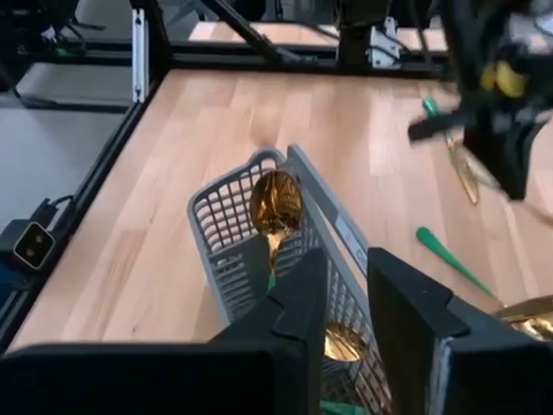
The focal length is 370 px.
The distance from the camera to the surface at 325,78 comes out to 681 millimetres.
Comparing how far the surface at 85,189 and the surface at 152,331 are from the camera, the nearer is the surface at 152,331.
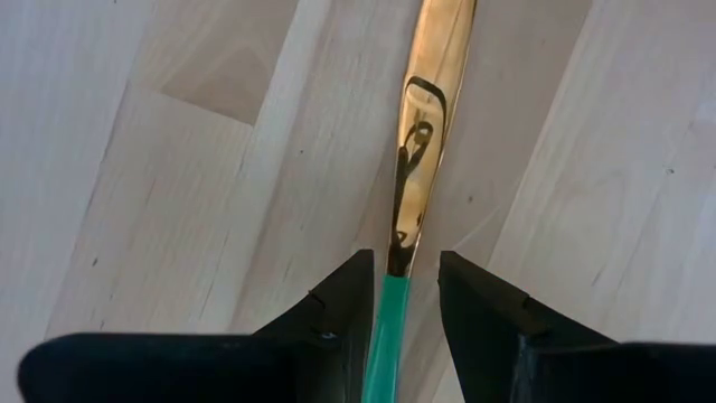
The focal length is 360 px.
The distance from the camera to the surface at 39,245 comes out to 137 millimetres.
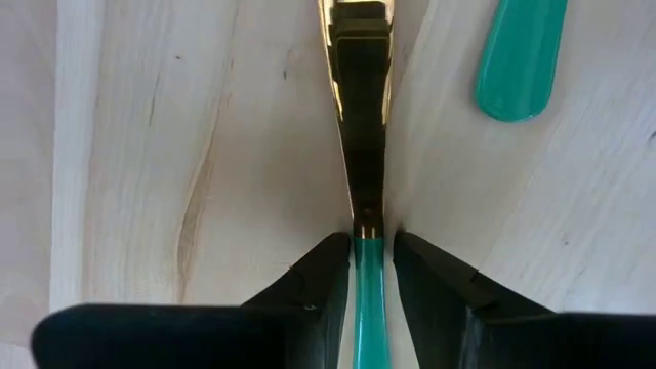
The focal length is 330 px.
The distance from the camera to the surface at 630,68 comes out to 88 millimetres.
